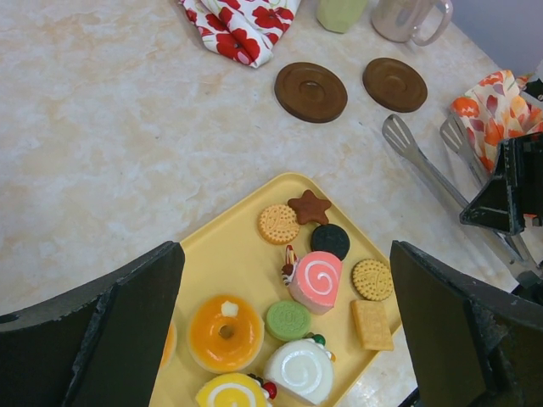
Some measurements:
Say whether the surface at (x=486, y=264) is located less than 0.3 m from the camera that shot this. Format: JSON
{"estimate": false}
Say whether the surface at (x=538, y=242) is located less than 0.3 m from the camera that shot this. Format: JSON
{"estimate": false}
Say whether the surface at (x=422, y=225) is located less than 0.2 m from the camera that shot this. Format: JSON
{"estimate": false}
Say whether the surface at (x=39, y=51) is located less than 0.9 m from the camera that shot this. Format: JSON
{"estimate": true}
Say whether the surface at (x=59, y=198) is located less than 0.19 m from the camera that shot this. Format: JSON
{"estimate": false}
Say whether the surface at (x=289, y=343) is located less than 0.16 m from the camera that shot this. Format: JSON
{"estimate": false}
